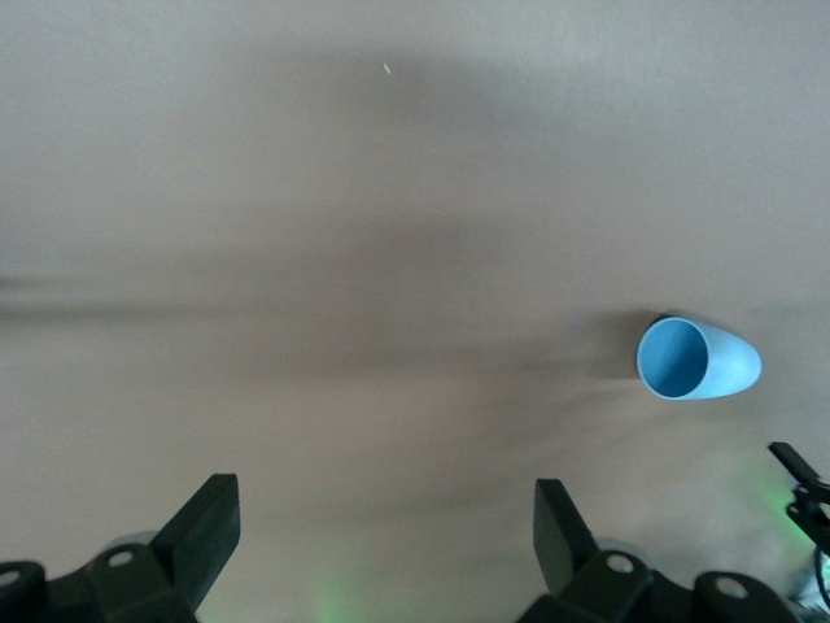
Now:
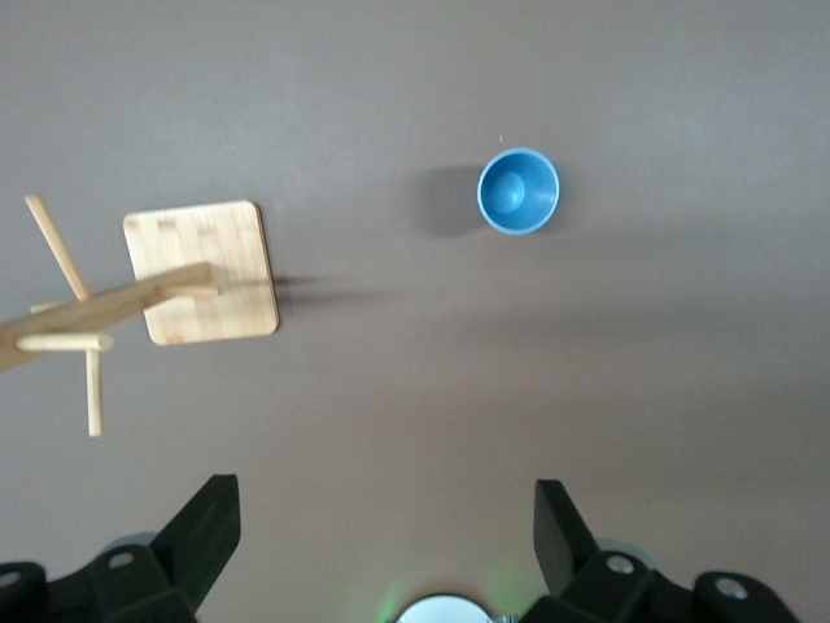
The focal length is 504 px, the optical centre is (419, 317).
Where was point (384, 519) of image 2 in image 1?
hidden
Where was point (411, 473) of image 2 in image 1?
hidden
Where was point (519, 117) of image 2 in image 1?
[425, 41]
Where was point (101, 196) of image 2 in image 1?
out of view
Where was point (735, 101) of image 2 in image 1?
[717, 77]
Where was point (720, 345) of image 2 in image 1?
[620, 376]
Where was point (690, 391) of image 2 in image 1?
[578, 424]
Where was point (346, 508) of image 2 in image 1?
hidden
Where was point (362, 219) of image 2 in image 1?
[130, 186]
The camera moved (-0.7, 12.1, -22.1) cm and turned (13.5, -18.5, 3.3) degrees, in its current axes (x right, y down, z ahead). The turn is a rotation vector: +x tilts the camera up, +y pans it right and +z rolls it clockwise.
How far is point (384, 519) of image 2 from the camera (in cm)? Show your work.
Match in image 1: hidden, so can't triangulate
Depth ≈ 68.9 cm
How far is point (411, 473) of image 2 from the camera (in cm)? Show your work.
Match in image 1: hidden, so can't triangulate
Depth ≈ 67.1 cm
